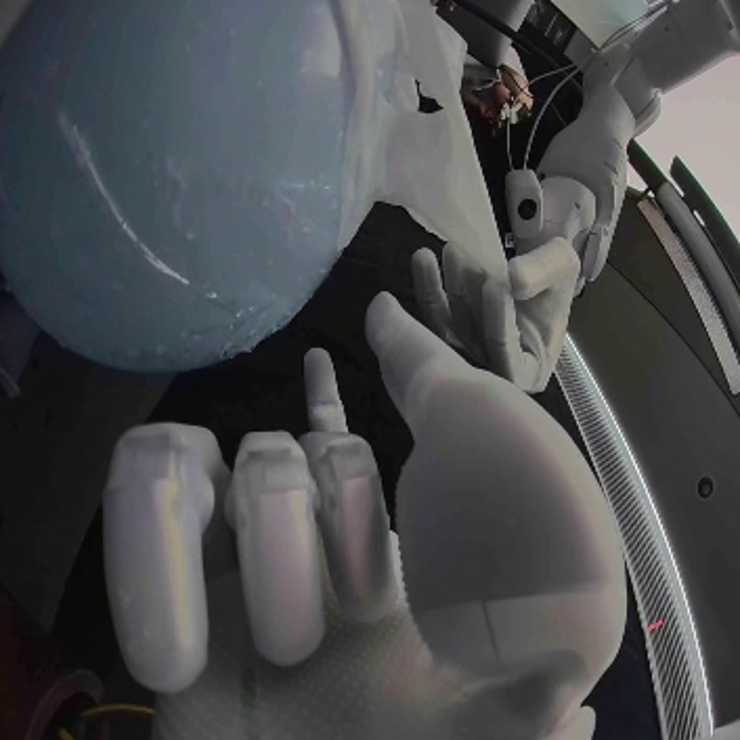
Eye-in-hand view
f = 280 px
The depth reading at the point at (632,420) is 1.0 m.
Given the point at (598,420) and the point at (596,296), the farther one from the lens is the point at (596,296).
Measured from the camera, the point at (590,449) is 1.2 m away.
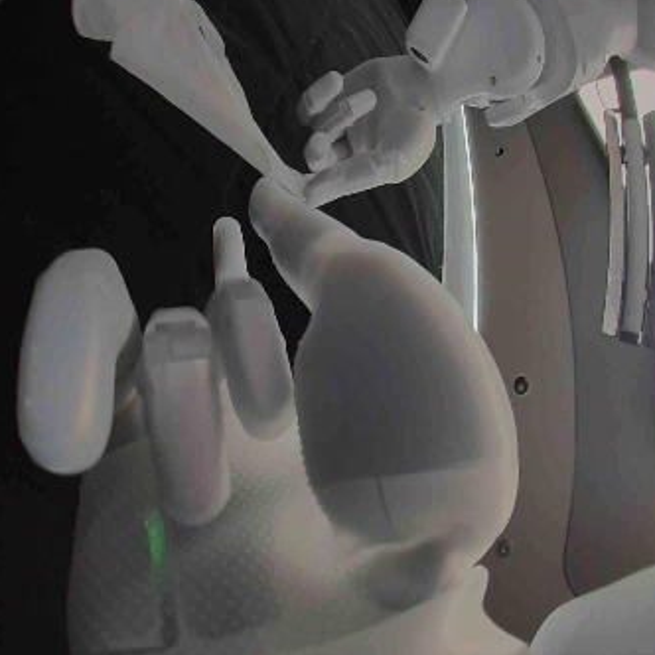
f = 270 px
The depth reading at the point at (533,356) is 1.1 m.
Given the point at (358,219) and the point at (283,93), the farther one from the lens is the point at (358,219).
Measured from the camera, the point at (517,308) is 1.2 m away.
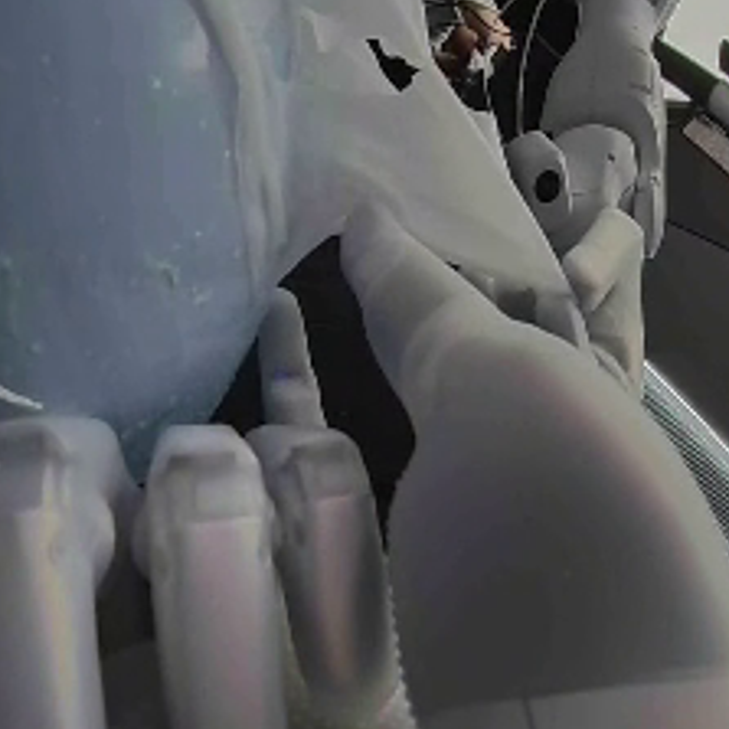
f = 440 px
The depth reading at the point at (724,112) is 0.4 m.
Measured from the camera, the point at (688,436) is 1.4 m away.
